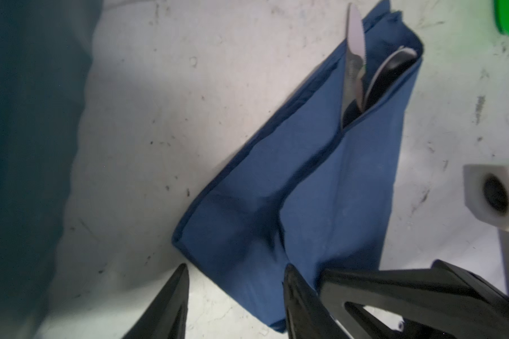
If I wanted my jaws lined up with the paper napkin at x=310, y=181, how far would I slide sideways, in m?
0.044 right
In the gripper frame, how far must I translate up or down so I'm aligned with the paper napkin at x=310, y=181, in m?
0.029 up
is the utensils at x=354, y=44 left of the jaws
no
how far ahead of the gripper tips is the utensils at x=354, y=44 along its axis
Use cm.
8.1
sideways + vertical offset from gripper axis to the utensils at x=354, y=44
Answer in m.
0.076 right, then 0.099 up
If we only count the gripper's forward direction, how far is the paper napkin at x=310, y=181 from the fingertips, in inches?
1.5
